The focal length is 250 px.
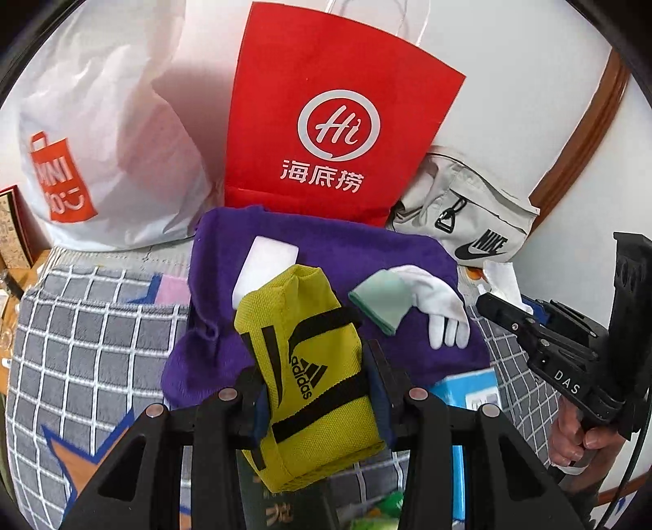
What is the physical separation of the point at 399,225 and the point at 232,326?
1.006 feet

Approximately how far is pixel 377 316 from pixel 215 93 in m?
0.353

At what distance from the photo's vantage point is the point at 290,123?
21.4 cm

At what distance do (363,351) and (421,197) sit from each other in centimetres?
30.4

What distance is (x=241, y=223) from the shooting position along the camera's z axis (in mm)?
273

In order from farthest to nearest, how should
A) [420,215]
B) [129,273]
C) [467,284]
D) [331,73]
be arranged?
1. [467,284]
2. [420,215]
3. [129,273]
4. [331,73]

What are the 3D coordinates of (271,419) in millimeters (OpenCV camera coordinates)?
(-22, 58, 94)

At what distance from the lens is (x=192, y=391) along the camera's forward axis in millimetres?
157

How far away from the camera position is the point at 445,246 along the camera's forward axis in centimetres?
37.2

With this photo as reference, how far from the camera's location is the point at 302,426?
93mm

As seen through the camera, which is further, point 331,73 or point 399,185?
point 399,185

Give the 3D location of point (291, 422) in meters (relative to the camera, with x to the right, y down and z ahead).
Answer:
(-0.013, 0.059, 0.094)

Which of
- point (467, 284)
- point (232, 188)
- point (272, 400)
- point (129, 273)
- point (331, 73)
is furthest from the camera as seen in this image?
point (467, 284)

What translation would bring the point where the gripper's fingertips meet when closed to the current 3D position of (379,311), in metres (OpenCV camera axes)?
(0.066, -0.002, 0.149)

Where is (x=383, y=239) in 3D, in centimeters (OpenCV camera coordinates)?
(8.5, -6.0, 33.8)

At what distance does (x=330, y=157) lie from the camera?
9.90 inches

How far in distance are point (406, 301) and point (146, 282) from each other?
30.3cm

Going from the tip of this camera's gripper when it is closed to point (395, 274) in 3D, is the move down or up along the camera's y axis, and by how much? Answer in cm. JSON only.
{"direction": "up", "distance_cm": 4.4}

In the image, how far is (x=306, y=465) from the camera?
8.4 cm

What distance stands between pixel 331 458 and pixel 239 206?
0.293m

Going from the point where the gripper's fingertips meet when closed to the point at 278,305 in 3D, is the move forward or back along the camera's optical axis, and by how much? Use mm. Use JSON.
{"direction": "back", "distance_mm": 33}

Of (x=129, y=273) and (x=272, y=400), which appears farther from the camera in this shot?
(x=129, y=273)

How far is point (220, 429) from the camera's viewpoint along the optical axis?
0.198 feet

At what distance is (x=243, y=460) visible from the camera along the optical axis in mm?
123

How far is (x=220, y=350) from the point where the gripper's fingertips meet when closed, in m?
0.128

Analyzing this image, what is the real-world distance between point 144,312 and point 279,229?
0.181 meters
